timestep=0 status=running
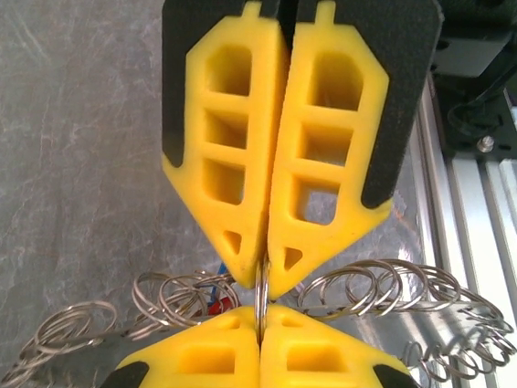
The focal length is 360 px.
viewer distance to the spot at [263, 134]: 77 millimeters
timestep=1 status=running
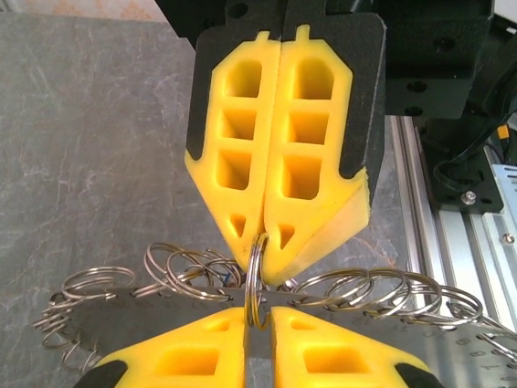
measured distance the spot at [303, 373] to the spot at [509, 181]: 424 millimeters
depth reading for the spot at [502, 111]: 323 millimeters
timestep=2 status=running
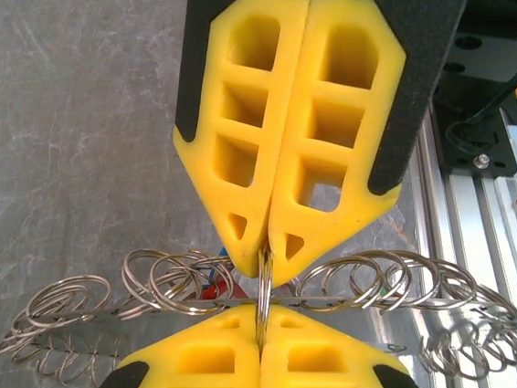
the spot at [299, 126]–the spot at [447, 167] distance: 320 millimeters
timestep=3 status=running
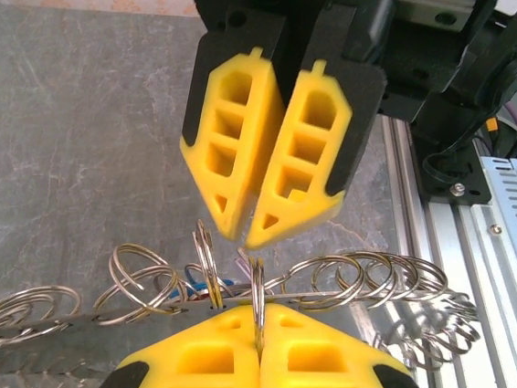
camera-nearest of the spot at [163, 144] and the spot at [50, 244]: the spot at [50, 244]
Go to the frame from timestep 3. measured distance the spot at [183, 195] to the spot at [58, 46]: 363 millimeters
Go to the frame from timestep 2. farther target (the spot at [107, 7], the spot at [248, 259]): the spot at [107, 7]
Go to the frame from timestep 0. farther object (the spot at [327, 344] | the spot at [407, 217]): the spot at [407, 217]
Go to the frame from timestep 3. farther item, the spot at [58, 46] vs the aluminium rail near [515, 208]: the spot at [58, 46]
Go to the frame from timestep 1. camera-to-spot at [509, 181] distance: 389 millimeters
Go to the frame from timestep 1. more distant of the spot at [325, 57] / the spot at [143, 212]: the spot at [143, 212]
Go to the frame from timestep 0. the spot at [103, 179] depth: 330 millimeters
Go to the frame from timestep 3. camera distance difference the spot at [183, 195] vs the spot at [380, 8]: 270 millimeters
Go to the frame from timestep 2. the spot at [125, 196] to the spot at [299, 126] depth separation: 259 millimeters
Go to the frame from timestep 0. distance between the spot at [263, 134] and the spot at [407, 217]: 261 millimeters
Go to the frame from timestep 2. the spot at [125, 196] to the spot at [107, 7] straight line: 328 millimeters
